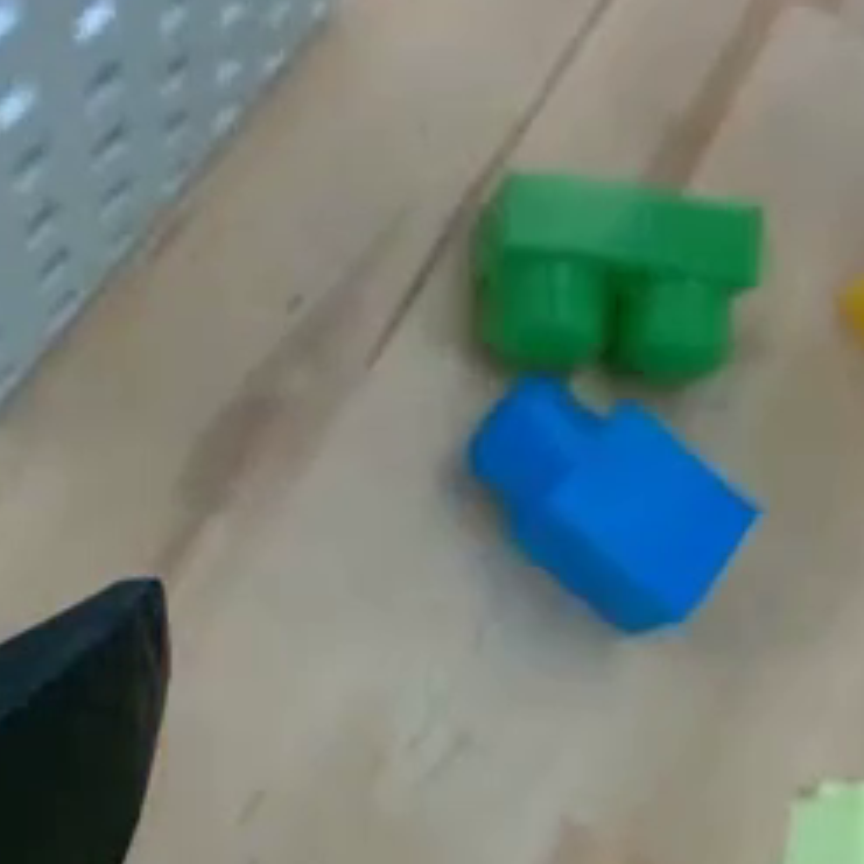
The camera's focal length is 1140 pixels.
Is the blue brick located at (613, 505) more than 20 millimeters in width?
Yes
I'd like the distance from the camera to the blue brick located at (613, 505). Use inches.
9.3 inches
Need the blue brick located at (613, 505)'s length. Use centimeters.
6.0 centimeters
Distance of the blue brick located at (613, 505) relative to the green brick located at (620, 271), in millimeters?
56 millimeters
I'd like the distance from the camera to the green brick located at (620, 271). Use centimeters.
25.8 centimeters
